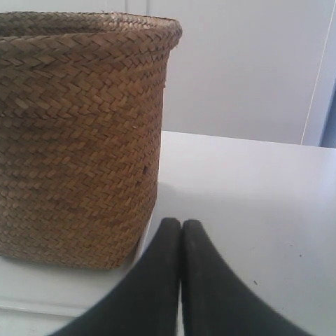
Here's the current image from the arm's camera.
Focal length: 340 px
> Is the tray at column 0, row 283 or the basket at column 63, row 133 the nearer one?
The basket
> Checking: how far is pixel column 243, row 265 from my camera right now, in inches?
15.2 in
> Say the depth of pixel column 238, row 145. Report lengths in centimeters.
69.3 cm
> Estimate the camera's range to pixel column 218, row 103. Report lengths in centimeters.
88.3 cm
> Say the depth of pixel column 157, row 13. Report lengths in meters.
0.805 m
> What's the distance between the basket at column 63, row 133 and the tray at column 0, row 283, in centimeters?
18.6 cm
